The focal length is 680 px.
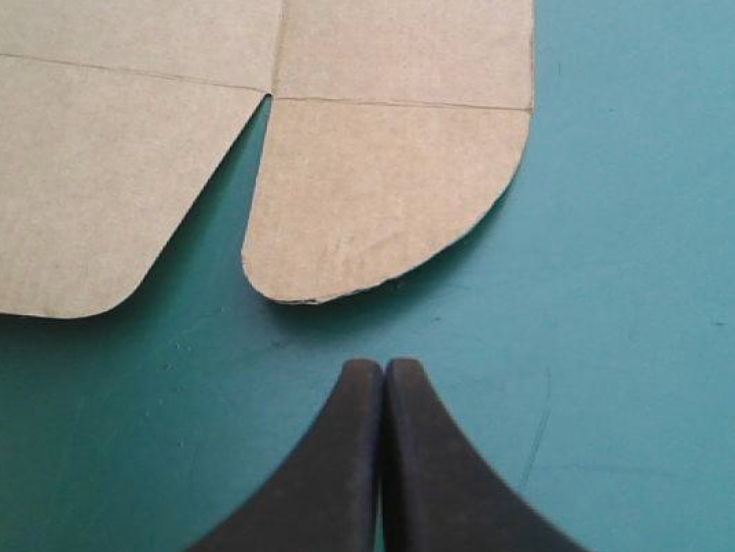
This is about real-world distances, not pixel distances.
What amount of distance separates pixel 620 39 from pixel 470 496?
0.197 m

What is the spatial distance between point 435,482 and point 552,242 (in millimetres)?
134

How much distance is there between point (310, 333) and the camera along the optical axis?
0.662 feet

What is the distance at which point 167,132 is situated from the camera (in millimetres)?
215

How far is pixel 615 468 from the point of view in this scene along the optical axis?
0.181m

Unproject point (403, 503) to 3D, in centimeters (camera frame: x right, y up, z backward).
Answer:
(0.4, -2.6, -8.0)

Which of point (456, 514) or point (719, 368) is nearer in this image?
point (456, 514)

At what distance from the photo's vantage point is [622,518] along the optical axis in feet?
0.577

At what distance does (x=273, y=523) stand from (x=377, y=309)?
0.130 meters

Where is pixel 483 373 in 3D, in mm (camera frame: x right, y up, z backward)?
(32, -27, -192)

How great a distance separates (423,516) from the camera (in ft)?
0.244

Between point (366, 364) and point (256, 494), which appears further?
point (366, 364)

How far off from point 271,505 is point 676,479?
5.46 inches

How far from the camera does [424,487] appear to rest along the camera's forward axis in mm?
81

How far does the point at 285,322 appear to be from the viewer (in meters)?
0.204

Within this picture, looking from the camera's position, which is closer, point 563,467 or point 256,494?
point 256,494

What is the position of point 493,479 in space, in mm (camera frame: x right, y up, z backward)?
(15, -24, -83)

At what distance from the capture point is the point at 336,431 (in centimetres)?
9.3

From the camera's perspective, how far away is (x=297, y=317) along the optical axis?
204mm

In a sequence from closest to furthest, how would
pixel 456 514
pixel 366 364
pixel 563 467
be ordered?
pixel 456 514 → pixel 366 364 → pixel 563 467

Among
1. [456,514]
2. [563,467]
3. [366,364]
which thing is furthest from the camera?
[563,467]

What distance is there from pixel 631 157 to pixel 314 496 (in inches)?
6.77

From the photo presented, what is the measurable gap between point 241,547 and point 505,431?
0.129 meters
